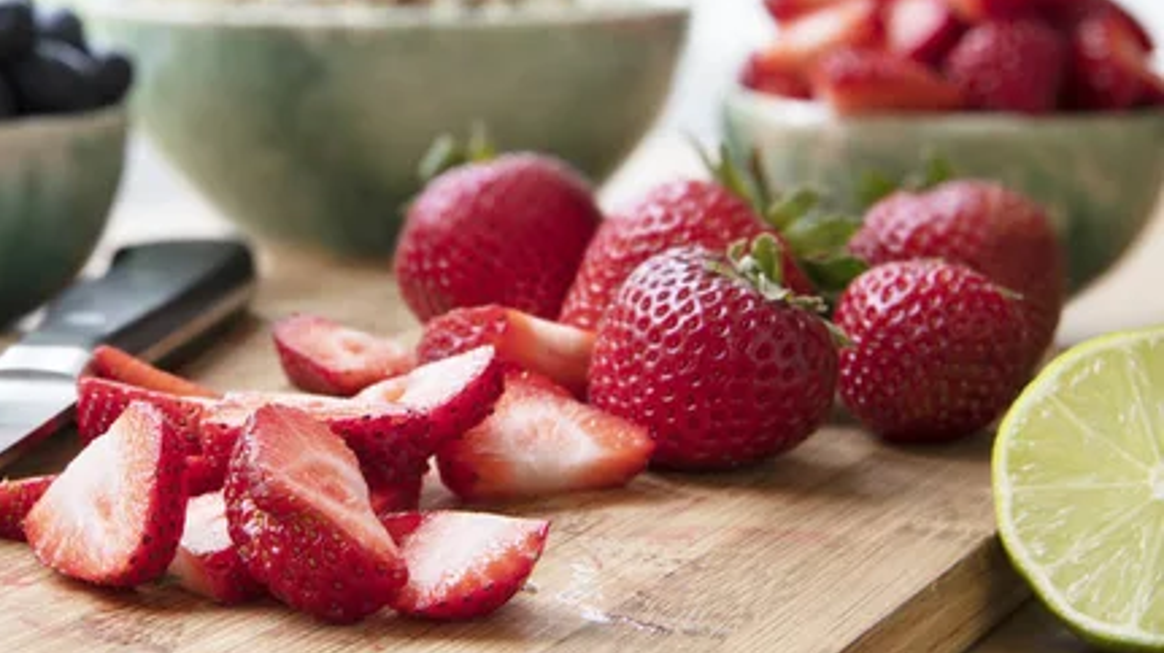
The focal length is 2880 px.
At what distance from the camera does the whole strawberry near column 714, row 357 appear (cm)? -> Looks like 45.0 centimetres.
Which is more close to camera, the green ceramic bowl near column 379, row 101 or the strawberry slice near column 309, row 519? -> That's the strawberry slice.
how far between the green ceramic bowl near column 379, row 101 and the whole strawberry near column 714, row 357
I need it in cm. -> They're about 20.3 centimetres apart.
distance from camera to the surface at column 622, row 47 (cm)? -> That's 65.2 centimetres.
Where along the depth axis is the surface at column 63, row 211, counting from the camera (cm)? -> Its depth is about 57.1 centimetres.
